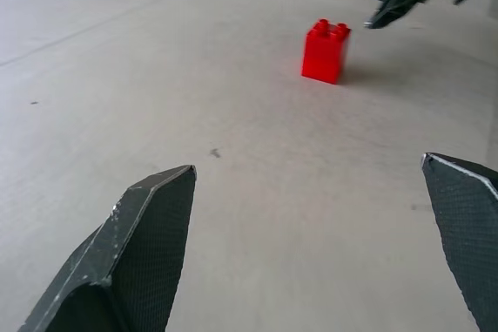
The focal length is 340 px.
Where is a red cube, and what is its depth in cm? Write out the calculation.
Position in the image: (326, 40)
Opposite edges: (319, 80), (330, 25)
Size in the image = √((330 - 319)² + (80 - 25)²) = 56 px
True size ≈ 4.4 cm
Distance from the camera = focal length × true size / size in the image = 340 × 4.4 / 56 = 26.7 cm
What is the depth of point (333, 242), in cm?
16.4
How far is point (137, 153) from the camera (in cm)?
20.3
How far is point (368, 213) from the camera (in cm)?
17.9
